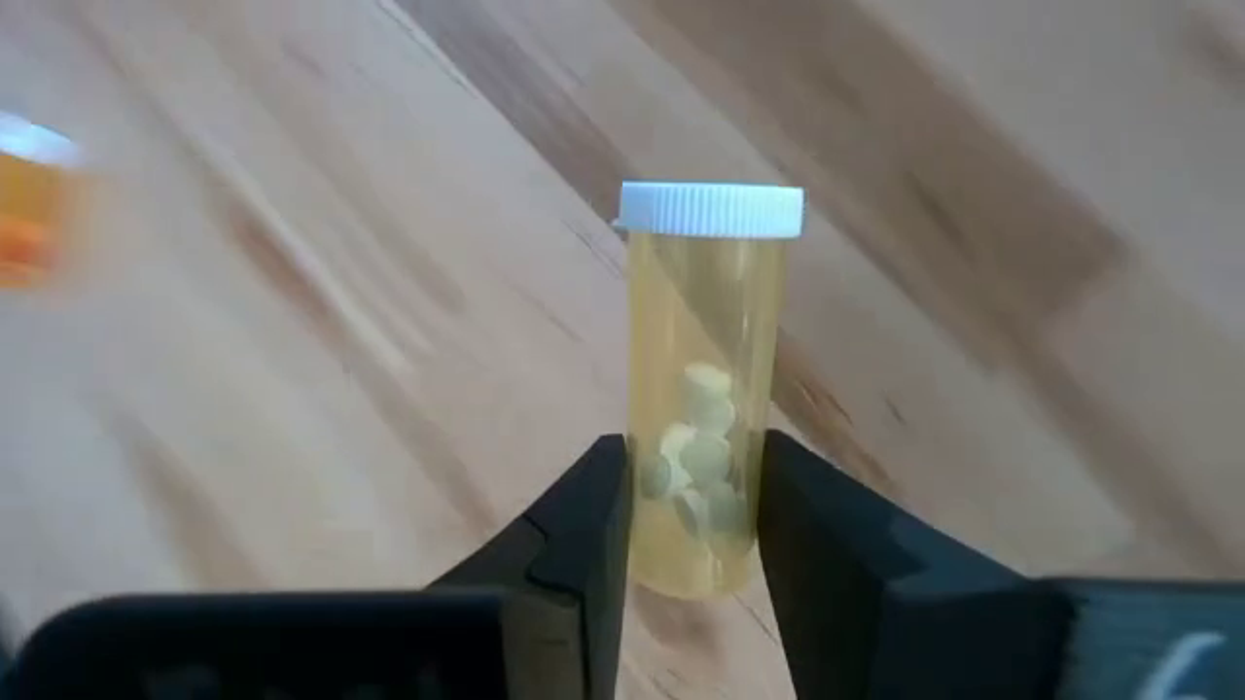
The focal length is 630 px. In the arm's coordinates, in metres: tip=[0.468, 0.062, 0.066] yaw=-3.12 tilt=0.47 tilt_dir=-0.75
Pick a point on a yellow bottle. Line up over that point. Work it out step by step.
Yellow bottle: pixel (705, 389)
Going straight down, the gripper lands at: (696, 456)
Offset right in the image ≈ 0.005 m
Offset up in the image ≈ 0.013 m
Image right, in the arm's axes = (cos(yaw), sin(yaw)) = (cos(-3.12), sin(-3.12)) = (-1.000, -0.022)
Image up, in the arm's axes = (-sin(yaw), cos(yaw)) = (0.022, -1.000)
Move = offset right * image right + offset up * image up = 0.005 * (-1.000, -0.022) + 0.013 * (0.022, -1.000) = (-0.005, -0.013) m
New position = tip + move = (0.468, 0.062) + (-0.005, -0.013) = (0.463, 0.049) m
Length of the move = sqrt((-0.005)^2 + (-0.013)^2) = 0.014 m
Lined up before the move (within 0.02 m)? 0.014 < 0.02, so yes
